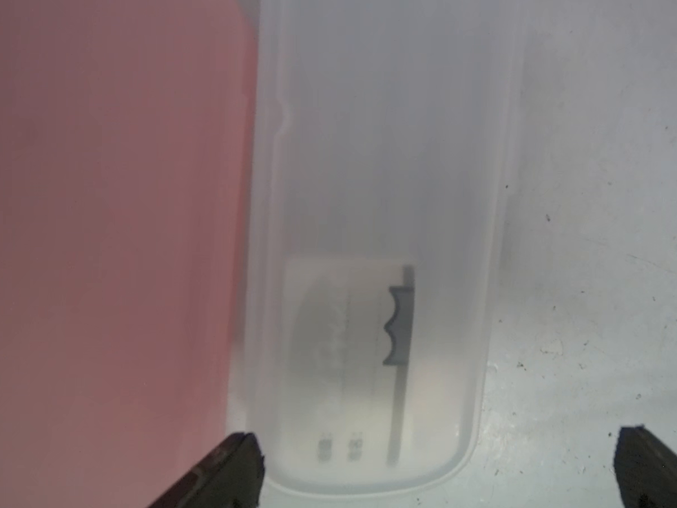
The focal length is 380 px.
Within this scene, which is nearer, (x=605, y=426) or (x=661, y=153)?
(x=661, y=153)

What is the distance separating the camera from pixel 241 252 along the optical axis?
123 mm

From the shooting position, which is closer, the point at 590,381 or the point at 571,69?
the point at 571,69

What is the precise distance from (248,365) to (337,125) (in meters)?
0.077

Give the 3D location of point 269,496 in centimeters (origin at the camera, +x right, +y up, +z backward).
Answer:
(-2.2, -7.8, -14.4)

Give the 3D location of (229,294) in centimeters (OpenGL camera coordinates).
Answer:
(-3.0, -1.1, -12.3)

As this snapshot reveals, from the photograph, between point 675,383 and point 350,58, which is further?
point 675,383

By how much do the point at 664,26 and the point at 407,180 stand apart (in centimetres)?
10.8

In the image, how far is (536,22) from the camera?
0.365ft

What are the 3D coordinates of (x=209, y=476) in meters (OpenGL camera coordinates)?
(-0.024, -0.041, -0.085)

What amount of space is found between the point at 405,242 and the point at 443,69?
2.13 inches

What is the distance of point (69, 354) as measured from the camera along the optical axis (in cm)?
12.3

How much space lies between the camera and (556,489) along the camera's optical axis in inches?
5.71

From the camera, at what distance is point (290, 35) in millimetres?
114

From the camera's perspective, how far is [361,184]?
0.401 ft

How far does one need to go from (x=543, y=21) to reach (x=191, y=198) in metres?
0.121

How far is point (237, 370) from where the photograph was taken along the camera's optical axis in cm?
13.2

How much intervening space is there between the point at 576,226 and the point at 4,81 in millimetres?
169

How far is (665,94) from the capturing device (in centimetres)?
11.4

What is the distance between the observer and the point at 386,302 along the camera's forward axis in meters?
0.130

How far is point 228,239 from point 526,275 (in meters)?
0.100
